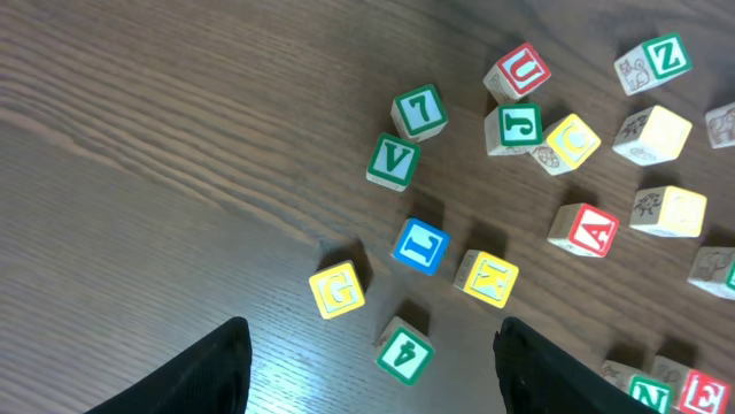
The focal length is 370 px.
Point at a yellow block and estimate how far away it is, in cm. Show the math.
Location: (335, 283)
Edge pixels: (315, 298), (359, 282)
Apparent size = sqrt((359 - 315)^2 + (298 - 282)^2) = 47 px
Real size ≈ 3.1 cm
Depth = focal length * real size / apparent size = 370 * 3.1 / 47 = 24.4 cm
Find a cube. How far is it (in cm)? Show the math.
Location: (486, 276)
Edge pixels: (477, 298), (495, 257)
Apparent size = sqrt((495 - 477)^2 + (298 - 257)^2) = 45 px
Real size ≈ 3.0 cm
Depth = focal length * real size / apparent size = 370 * 3.0 / 45 = 24.7 cm
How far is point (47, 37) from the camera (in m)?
0.29
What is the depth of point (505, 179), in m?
0.29
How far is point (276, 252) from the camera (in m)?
0.28
